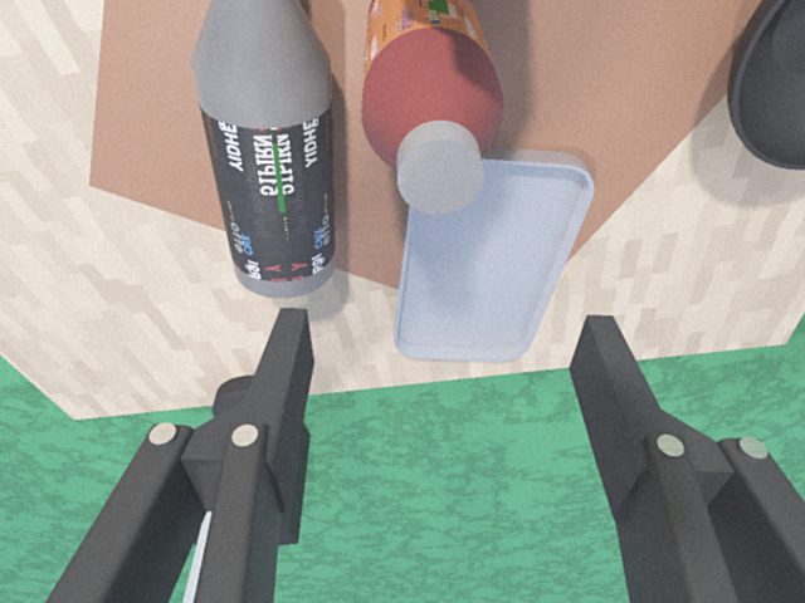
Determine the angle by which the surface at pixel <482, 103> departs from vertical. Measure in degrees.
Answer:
28
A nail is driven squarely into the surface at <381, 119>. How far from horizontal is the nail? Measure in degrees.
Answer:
28
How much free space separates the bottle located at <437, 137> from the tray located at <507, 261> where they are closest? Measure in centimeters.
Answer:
4.5
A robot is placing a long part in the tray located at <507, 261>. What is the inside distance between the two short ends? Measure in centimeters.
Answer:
19.9
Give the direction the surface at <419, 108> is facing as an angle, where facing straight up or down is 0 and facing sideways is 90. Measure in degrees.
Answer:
62
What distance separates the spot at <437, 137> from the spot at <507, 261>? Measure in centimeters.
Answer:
25.0
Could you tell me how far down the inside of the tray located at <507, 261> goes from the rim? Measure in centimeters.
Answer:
1.3
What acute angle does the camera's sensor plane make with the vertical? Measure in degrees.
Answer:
44
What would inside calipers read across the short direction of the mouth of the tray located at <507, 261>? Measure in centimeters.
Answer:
11.7
